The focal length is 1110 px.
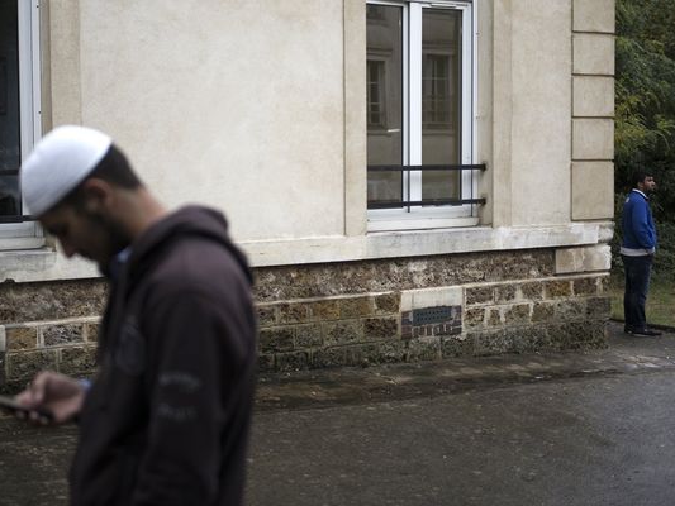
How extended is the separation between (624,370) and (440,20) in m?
3.66

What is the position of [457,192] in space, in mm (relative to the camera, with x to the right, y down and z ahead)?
(1137, -569, 10518)

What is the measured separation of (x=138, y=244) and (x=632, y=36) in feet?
69.8

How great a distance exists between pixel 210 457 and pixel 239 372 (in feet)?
0.65

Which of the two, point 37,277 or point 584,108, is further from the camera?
point 584,108

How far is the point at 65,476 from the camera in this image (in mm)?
6349

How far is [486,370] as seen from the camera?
9830 millimetres

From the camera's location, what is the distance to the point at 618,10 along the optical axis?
20.4m

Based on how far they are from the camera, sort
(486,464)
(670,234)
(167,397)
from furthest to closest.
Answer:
(670,234) → (486,464) → (167,397)

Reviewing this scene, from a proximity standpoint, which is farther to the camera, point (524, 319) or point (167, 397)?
point (524, 319)

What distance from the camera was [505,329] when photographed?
10526 mm

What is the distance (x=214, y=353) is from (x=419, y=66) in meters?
8.16

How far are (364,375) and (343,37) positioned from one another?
2.86 metres

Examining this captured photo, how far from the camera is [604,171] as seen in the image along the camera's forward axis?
36.0 feet

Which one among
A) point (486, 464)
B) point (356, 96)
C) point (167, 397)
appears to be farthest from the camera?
point (356, 96)

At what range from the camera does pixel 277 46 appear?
356 inches

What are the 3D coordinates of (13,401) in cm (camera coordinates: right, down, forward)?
(-81, 37, 278)

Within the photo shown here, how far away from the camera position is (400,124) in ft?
33.3

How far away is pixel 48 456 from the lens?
6.73m

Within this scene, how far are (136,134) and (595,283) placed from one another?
5064 millimetres

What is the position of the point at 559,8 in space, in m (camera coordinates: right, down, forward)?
(2.10, -2.32, 10.56)

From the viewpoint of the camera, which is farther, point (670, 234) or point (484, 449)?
point (670, 234)

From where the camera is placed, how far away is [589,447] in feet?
24.4
